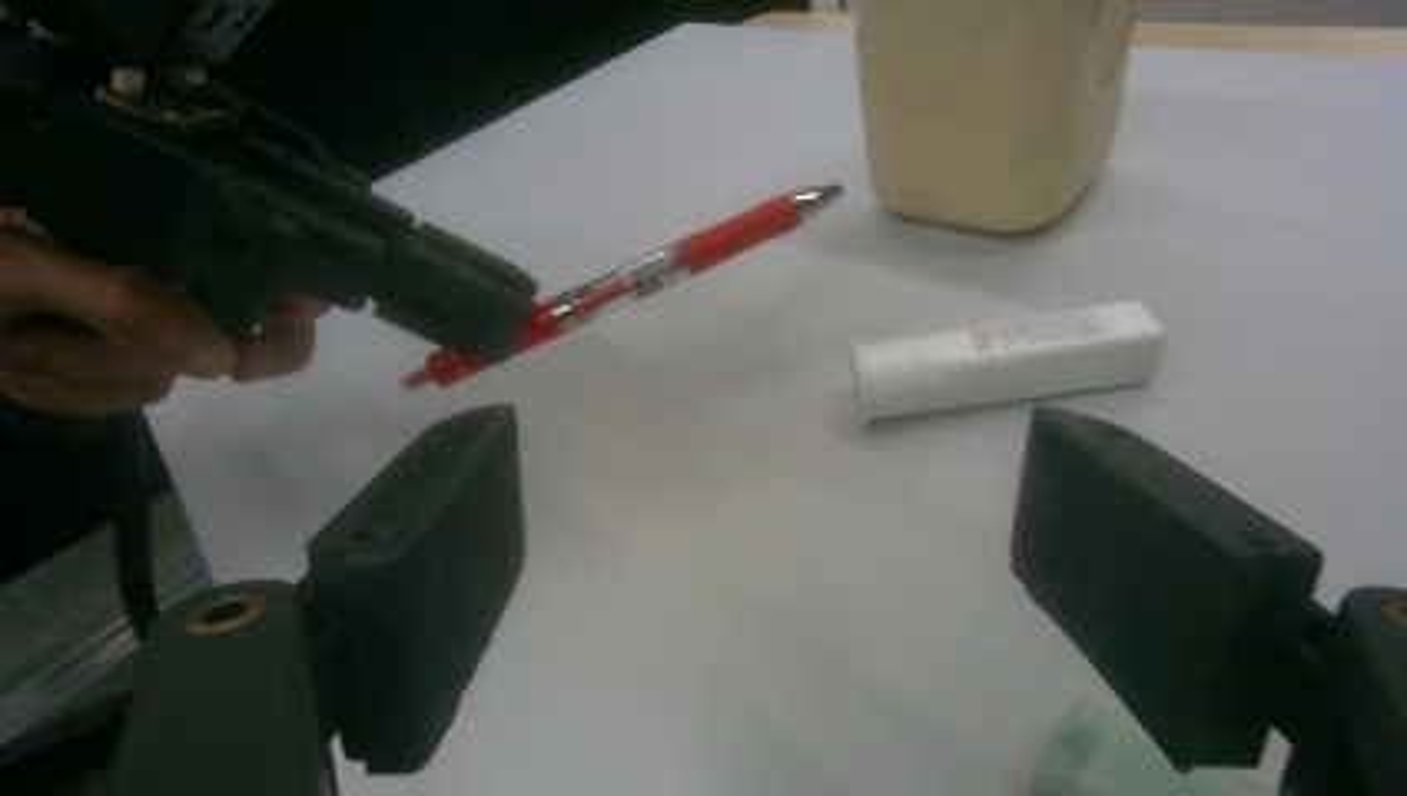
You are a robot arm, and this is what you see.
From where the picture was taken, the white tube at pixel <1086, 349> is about 0.212 m away.
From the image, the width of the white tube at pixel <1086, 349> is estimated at 0.023 m.
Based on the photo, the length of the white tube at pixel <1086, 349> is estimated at 0.089 m.
